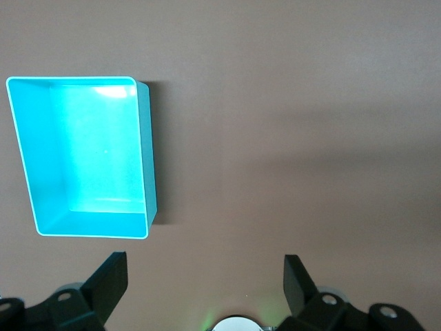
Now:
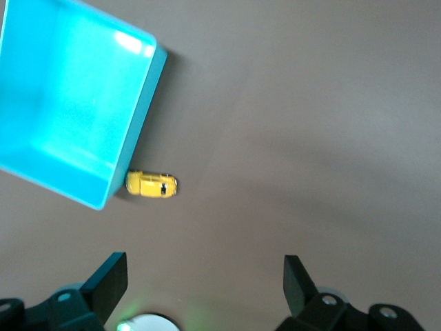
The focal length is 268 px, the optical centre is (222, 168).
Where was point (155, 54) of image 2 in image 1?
[138, 91]
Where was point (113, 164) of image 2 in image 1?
[142, 198]
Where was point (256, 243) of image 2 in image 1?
[293, 216]
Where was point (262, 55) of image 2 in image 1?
[227, 51]
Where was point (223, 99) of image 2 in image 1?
[211, 103]
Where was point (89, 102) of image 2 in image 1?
[102, 154]
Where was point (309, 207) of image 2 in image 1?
[327, 165]
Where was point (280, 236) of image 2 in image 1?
[312, 202]
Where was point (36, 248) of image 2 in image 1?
hidden
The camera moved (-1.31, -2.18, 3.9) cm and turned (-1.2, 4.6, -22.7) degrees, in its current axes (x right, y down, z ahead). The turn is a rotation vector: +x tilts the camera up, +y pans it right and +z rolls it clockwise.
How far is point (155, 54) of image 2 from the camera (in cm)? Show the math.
Match in image 1: (138, 91)
Lens distortion: small
Without the rotation = (138, 91) rotated by (1.2, -4.6, 22.7) degrees = (153, 51)
Shift in y = 51 − 54 = -3 px, too small to triangulate
Depth ≈ 44.0 cm
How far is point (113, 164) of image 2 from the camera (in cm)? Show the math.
Match in image 1: (142, 198)
Lens distortion: small
Without the rotation = (142, 198) rotated by (1.2, -4.6, 22.7) degrees = (114, 155)
Shift in y = 155 − 164 = -9 px, too small to triangulate
Depth ≈ 58.1 cm
